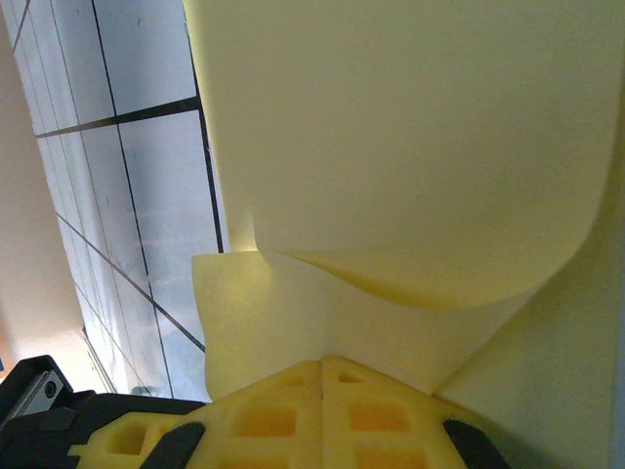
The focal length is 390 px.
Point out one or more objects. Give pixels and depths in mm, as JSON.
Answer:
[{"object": "paper", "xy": [410, 147], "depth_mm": 62}]

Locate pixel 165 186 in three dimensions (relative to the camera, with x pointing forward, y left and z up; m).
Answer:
(0.159, 0.061, 0.022)

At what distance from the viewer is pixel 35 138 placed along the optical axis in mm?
539

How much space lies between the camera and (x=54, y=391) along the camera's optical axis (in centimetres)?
14.4

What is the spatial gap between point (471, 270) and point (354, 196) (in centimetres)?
2.6

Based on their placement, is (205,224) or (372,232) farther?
(205,224)

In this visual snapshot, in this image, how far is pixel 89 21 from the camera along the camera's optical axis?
188mm

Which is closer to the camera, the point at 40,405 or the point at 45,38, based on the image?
the point at 40,405

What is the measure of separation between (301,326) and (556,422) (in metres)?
0.056

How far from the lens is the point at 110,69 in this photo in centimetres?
18.0

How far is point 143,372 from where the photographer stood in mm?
302

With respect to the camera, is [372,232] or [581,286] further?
[372,232]

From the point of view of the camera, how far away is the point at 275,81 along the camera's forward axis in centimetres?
8.5

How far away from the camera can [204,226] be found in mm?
137

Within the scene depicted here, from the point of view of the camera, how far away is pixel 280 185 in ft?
0.302

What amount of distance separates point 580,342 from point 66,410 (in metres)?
0.137

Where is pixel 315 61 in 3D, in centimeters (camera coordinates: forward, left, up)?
(7.4, -0.1, 3.4)

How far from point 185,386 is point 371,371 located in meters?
0.163
